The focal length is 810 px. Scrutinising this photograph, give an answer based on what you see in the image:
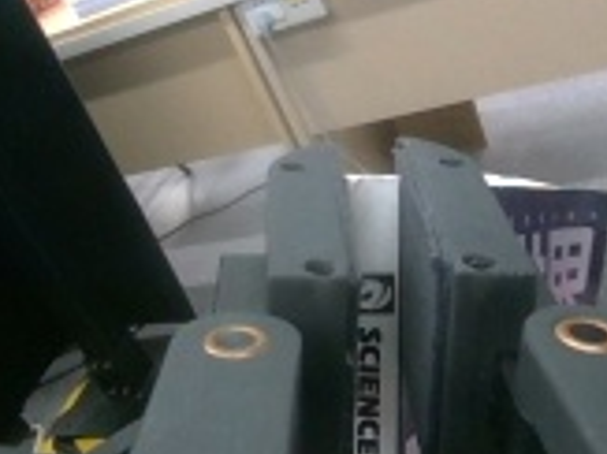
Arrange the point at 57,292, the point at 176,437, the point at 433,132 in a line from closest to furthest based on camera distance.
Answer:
the point at 176,437 → the point at 57,292 → the point at 433,132

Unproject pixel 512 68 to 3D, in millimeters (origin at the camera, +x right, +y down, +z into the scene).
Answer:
(393, -300, 1512)

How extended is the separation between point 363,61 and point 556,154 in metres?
0.581

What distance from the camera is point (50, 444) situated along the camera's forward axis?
5.791 feet

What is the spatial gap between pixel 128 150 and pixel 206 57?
1.203ft

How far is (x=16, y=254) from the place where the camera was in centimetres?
162.7

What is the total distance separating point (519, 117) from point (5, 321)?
4.421 feet

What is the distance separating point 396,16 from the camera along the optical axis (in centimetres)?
151.3

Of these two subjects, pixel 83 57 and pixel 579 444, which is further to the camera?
pixel 83 57

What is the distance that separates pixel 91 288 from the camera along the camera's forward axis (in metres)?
1.707

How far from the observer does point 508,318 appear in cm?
7.7

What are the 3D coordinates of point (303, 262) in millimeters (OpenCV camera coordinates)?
(0, 3, 79)

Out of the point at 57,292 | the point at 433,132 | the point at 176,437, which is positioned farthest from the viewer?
the point at 433,132

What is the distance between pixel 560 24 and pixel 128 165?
1064mm

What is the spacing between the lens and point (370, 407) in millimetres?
99

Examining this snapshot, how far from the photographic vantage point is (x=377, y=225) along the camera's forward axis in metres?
0.097

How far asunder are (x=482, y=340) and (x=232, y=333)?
0.079 feet

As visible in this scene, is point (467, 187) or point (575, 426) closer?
point (575, 426)

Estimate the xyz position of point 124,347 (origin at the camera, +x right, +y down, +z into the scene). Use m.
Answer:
(-0.386, 0.258, 1.772)

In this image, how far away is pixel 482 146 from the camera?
2.061 metres

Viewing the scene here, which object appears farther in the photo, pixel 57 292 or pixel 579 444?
pixel 57 292

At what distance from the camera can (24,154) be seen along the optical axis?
153.7 cm

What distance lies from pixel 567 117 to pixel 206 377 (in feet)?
6.829
